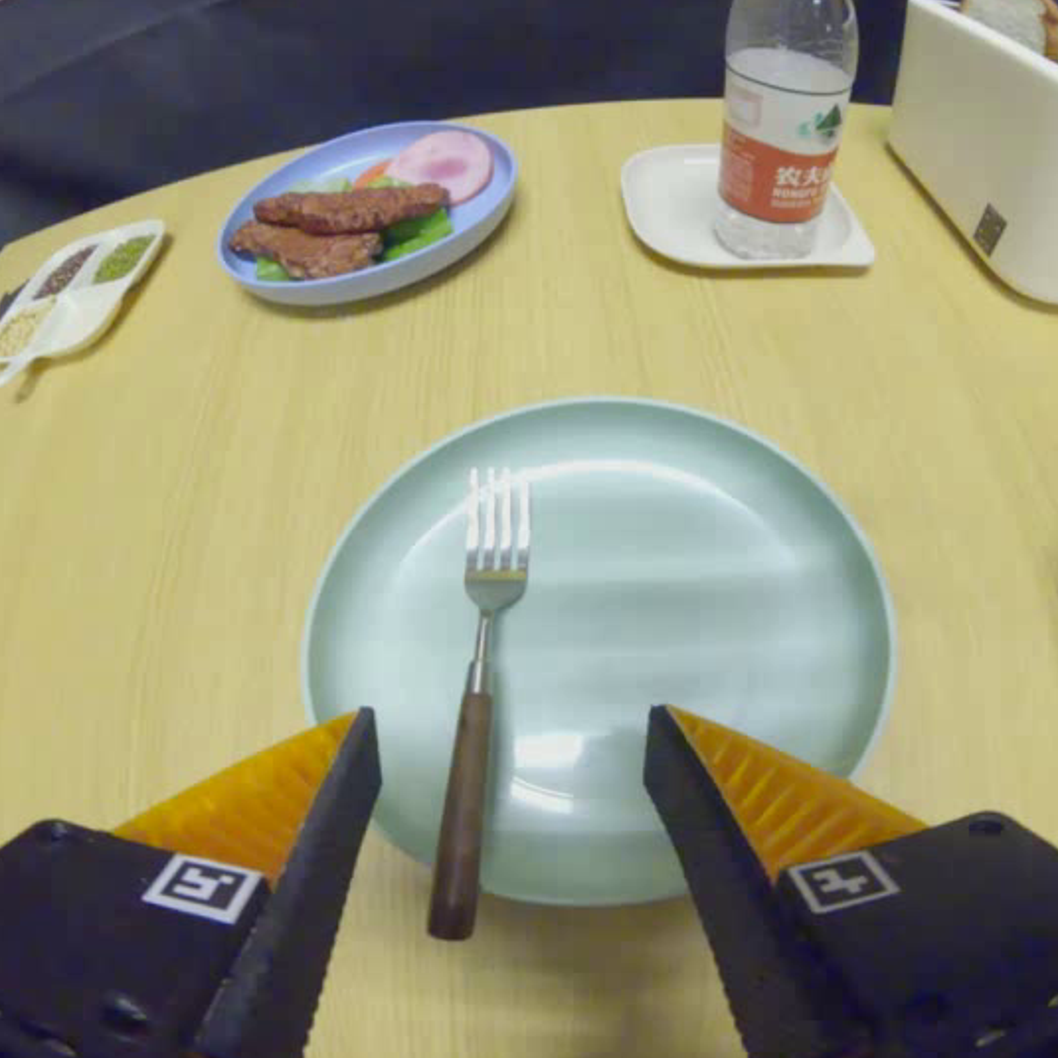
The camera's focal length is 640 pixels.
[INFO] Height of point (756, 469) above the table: 2 cm
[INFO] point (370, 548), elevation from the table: 2 cm
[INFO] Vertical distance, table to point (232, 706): 0 cm
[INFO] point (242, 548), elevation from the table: 0 cm
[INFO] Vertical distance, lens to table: 24 cm
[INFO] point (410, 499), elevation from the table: 2 cm
